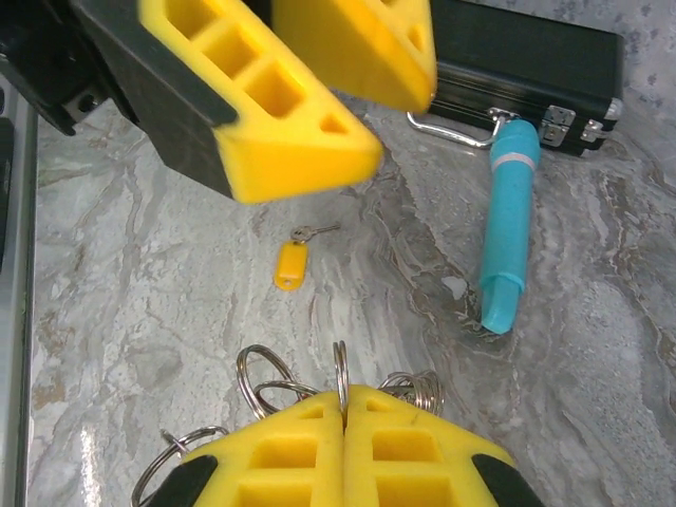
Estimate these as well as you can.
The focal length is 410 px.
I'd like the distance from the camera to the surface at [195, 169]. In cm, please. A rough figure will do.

11

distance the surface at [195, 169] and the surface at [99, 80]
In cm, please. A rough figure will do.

4

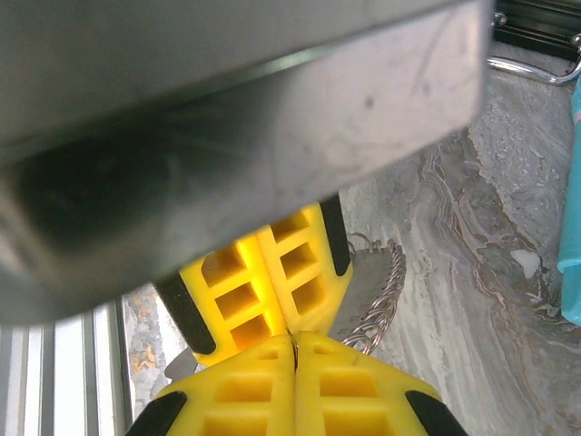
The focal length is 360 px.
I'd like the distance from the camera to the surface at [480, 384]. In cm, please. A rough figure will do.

22

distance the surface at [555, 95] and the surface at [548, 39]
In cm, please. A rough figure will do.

6

